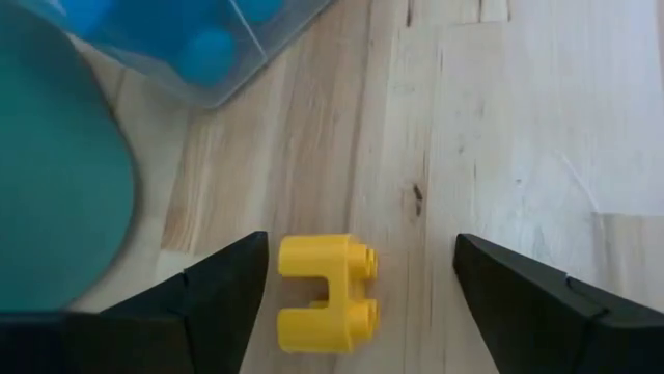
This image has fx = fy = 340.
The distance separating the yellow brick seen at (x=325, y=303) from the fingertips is 2.3 cm.
